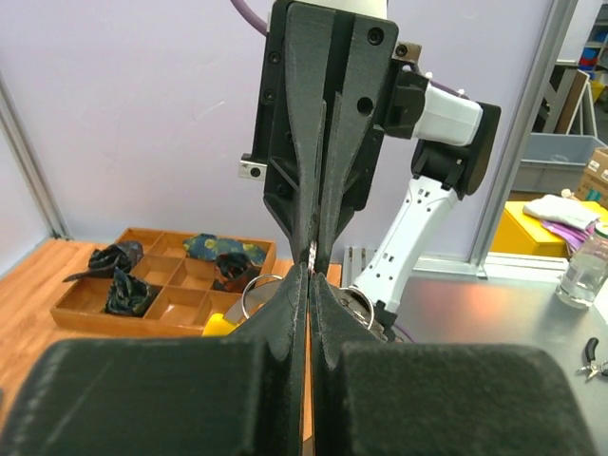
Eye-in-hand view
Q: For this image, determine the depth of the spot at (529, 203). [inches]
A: The depth is 49 in.
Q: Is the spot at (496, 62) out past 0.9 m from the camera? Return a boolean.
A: False
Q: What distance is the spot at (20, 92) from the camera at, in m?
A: It's 0.76 m away.
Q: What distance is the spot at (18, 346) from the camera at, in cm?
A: About 63 cm from the camera.
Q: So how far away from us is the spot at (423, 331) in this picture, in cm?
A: 68 cm or so.
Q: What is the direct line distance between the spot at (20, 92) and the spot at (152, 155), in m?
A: roughly 0.29 m
